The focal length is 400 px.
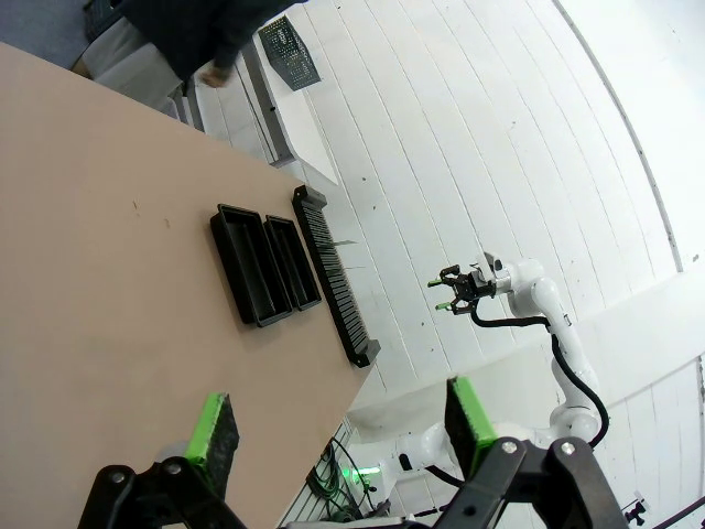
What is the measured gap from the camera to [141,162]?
1.446 feet

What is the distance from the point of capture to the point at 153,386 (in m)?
0.343

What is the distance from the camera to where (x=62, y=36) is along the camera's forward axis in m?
1.348

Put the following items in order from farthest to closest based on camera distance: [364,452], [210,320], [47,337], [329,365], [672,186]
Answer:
[672,186], [364,452], [329,365], [210,320], [47,337]

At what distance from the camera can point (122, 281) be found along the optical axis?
354mm

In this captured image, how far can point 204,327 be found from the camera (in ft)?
1.517

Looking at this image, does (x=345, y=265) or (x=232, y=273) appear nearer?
(x=232, y=273)

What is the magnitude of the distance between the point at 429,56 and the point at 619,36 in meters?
1.268

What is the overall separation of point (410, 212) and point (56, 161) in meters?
1.930

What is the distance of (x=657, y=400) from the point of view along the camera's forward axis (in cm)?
173.7

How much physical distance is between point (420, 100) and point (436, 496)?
2.302 meters

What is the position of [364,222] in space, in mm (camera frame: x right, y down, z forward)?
(73, -261, 2180)

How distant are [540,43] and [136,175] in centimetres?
237.2

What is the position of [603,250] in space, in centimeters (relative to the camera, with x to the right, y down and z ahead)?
(137.9, -10.3, 187.5)

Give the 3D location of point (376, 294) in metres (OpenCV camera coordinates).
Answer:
(0.138, 0.138, 2.167)

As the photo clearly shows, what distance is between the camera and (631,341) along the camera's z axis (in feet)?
5.804

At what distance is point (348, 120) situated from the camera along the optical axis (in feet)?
7.218

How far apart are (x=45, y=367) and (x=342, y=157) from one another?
2.107m

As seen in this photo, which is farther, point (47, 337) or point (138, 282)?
point (138, 282)

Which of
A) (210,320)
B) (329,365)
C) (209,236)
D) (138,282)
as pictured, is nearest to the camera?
(138,282)

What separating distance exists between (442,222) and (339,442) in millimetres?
1387

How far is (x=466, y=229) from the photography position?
6.739ft
